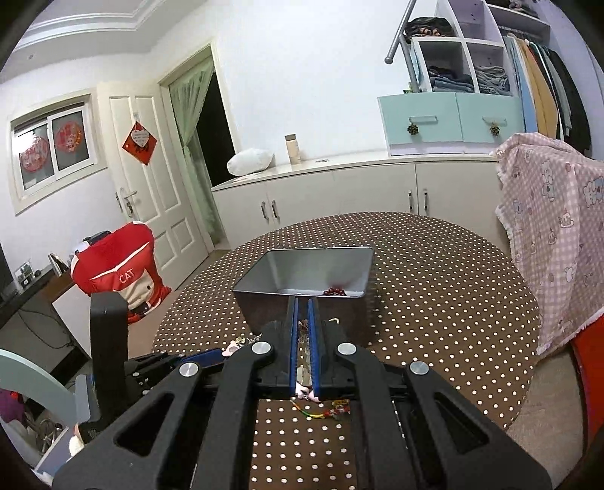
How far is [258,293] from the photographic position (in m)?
0.225

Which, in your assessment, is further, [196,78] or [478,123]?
[196,78]

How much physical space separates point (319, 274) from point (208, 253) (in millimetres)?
2329

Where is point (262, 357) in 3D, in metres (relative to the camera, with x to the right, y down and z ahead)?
(-0.013, 0.038, 0.072)

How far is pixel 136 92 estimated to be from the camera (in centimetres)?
134.9

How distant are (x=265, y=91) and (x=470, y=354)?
5.686 ft

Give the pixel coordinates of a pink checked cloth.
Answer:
(555, 234)

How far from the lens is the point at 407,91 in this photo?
35.93 inches

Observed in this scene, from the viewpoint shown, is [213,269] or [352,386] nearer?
[352,386]

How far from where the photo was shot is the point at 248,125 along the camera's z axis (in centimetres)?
153.5

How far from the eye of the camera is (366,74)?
3.521ft

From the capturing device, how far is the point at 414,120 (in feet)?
2.733

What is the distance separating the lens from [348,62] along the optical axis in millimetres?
1070

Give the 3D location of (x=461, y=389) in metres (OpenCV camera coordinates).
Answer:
(0.137, 0.122, 0.136)

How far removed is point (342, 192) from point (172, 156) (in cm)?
181.8

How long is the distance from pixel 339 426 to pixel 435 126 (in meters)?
1.098

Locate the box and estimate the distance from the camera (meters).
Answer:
(302, 271), 0.309 meters

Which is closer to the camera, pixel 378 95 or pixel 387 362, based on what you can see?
pixel 387 362

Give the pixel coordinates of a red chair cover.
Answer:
(121,271)

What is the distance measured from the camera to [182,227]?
6.742ft
